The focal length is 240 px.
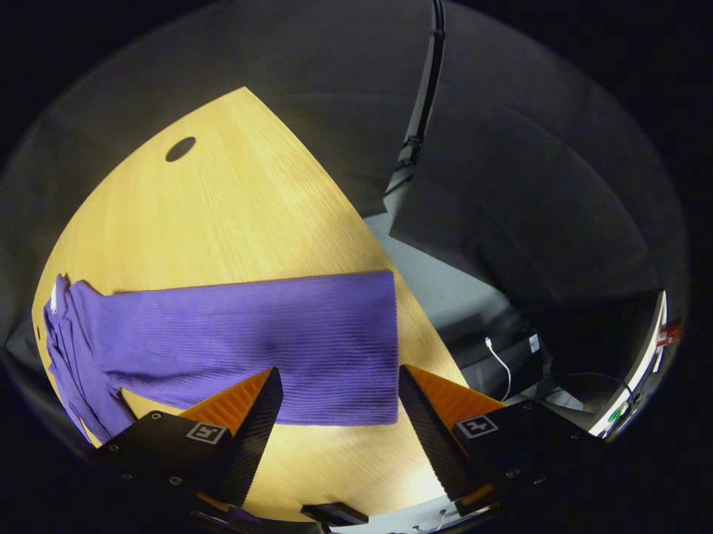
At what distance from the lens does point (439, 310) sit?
91.1cm

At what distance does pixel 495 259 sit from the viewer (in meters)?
0.750

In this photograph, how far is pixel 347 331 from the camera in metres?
0.163

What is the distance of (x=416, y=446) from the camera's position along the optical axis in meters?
0.139

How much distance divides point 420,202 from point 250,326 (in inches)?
30.19

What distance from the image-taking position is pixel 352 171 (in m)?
0.696

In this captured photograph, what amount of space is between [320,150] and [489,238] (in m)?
0.590

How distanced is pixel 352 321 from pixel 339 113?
50.5 centimetres

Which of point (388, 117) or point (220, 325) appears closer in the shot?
point (220, 325)

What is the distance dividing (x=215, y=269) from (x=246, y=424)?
15.1 centimetres

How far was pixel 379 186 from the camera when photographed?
806 mm

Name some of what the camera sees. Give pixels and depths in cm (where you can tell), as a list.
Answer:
- black pole (420, 111): 44.9 cm
- straight cuff (387, 348): 16.0 cm
- white cable (498, 356)
- purple long-sleeved garment (242, 341): 16.0 cm
- light wooden table (242, 215): 19.4 cm

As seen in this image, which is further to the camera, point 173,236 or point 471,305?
point 471,305

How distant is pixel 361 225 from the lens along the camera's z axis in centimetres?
19.0

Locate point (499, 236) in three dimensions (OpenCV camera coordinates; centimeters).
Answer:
(44.8, -10.9, 64.8)

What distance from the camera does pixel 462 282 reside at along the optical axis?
3.071 feet

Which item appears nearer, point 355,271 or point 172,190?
point 355,271

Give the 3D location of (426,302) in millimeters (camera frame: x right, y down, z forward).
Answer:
(285, 161, 928)
